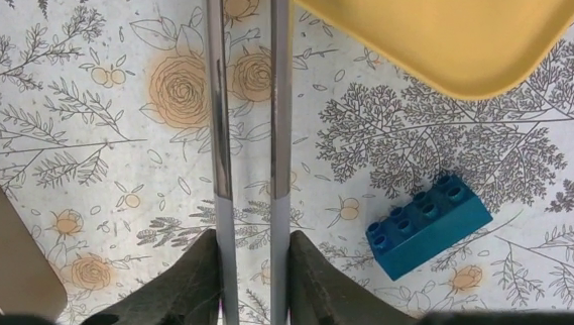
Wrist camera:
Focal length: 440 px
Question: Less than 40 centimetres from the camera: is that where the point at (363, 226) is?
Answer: yes

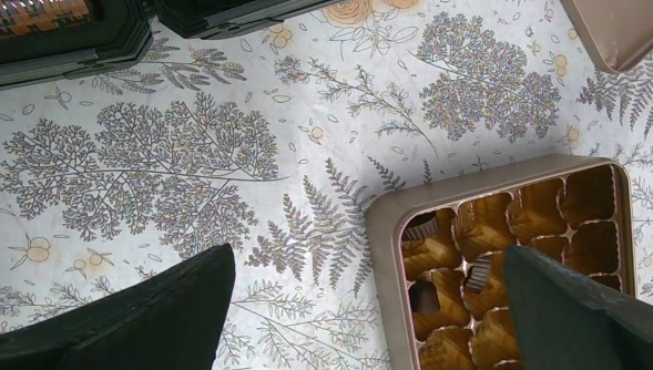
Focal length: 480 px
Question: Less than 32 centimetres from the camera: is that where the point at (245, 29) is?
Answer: yes

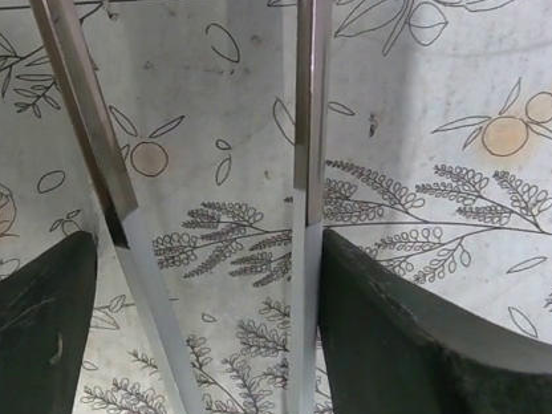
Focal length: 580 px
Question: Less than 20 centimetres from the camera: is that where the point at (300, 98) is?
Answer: yes

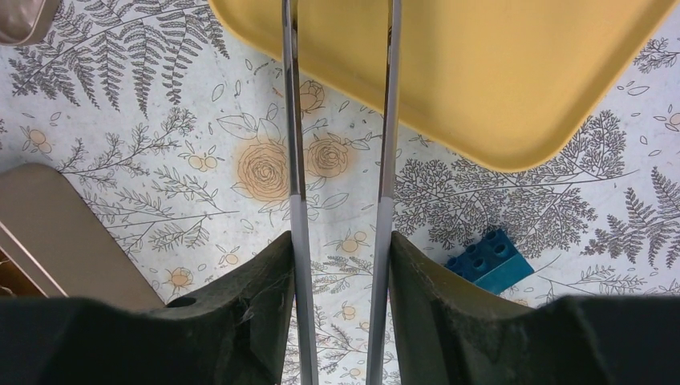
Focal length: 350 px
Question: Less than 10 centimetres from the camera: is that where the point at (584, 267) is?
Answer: no

